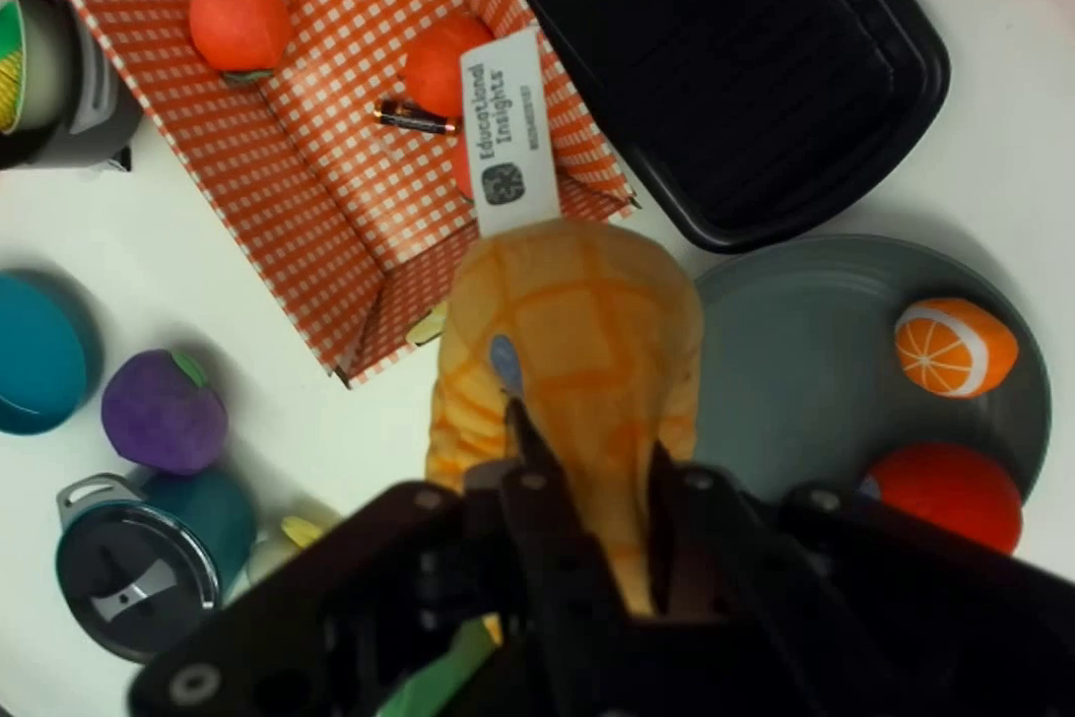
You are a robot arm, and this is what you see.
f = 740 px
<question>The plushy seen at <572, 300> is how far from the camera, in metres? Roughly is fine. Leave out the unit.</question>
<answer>0.16</answer>
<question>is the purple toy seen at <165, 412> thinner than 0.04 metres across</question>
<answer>Nope.</answer>
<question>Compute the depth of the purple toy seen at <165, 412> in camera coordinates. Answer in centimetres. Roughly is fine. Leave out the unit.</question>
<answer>47</answer>
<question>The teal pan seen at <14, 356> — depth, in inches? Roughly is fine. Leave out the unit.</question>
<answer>21</answer>
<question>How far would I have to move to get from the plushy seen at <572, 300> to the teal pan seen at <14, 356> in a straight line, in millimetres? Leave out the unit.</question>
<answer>485</answer>
